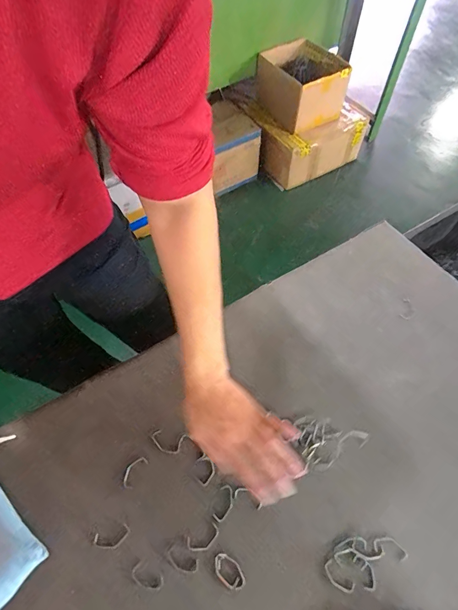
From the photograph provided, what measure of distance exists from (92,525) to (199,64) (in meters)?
0.463

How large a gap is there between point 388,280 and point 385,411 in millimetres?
222

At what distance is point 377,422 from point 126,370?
1.119ft

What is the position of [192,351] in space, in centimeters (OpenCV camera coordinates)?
(-4.2, 5.4, 41.3)

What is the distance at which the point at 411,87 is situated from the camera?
6.915 ft

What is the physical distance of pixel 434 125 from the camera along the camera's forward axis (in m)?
2.077

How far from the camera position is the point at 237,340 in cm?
52.2

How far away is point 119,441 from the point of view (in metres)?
0.459

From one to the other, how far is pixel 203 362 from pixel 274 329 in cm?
15.7

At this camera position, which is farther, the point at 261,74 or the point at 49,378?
the point at 261,74

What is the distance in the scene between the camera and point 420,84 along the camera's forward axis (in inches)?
80.01

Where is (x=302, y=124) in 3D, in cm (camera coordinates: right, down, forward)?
(29.9, -73.1, 144.6)

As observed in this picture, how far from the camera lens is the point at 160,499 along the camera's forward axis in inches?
16.76

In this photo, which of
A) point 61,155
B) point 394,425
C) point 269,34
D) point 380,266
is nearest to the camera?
point 61,155

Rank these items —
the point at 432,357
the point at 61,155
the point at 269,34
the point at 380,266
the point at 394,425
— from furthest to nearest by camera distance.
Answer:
the point at 269,34
the point at 380,266
the point at 432,357
the point at 394,425
the point at 61,155

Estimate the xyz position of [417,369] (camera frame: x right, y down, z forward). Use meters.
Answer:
(0.261, 0.089, 0.495)

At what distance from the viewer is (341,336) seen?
529mm

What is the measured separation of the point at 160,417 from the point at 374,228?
0.490 m

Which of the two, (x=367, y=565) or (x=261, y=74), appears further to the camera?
(x=261, y=74)

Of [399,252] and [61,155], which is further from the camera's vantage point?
[399,252]

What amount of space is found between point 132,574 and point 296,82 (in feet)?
5.011

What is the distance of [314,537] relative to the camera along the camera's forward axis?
15.83 inches

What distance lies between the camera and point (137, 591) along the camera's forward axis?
14.98 inches
